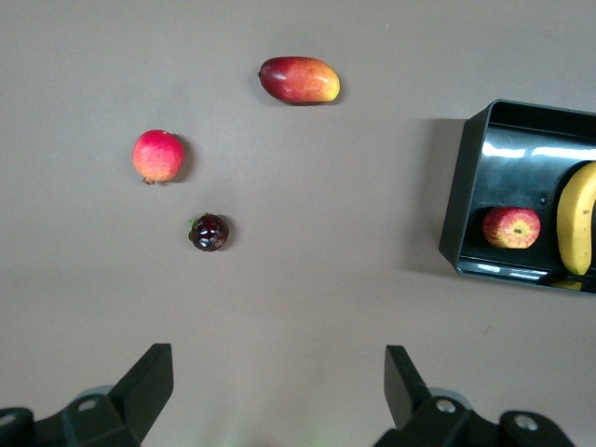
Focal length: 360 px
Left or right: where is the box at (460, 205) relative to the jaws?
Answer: Right, I think.
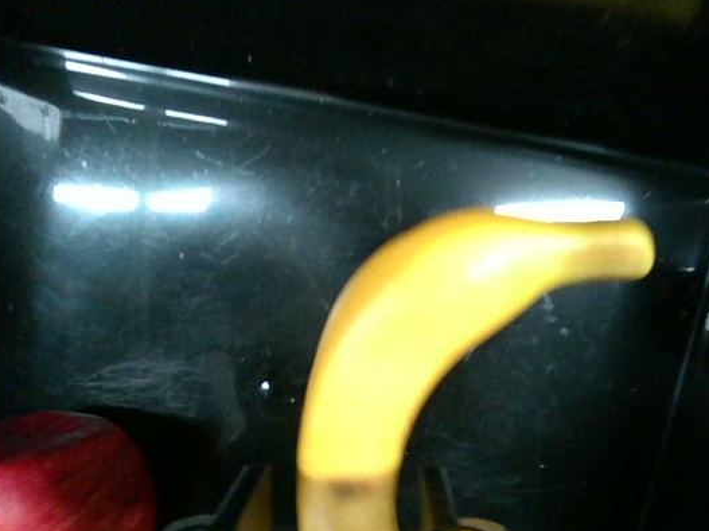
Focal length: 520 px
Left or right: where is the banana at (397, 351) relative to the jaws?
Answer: Right, I think.
